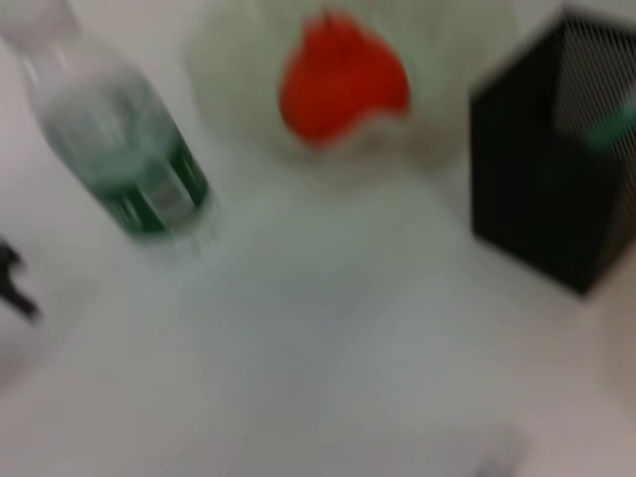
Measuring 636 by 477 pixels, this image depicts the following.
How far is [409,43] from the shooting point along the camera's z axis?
0.461m

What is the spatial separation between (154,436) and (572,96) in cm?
27.3

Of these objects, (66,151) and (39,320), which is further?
(39,320)

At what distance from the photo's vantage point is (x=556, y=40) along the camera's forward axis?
0.283 m

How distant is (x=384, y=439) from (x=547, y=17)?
34.9cm

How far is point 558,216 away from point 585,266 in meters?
0.032

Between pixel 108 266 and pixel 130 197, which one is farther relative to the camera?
pixel 108 266

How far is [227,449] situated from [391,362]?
0.093 metres

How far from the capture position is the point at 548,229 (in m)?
0.278

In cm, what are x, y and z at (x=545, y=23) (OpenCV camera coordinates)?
(16.7, -16.4, 46.0)

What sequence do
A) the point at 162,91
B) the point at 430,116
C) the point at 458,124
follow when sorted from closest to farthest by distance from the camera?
the point at 458,124 → the point at 430,116 → the point at 162,91

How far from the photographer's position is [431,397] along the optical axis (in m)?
0.293

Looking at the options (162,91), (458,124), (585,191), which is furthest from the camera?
(162,91)

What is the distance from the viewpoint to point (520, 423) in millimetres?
277

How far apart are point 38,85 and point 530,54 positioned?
0.224 m

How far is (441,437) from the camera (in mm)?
281

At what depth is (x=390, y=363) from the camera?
310 mm

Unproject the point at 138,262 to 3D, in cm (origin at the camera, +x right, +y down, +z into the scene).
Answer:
(-12.1, 1.5, 39.2)

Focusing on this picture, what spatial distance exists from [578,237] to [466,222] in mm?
94

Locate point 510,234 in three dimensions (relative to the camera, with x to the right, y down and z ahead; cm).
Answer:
(9.3, -0.3, 30.3)

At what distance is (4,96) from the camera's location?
0.563 metres

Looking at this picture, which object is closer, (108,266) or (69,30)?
(69,30)

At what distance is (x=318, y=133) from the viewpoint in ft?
1.238
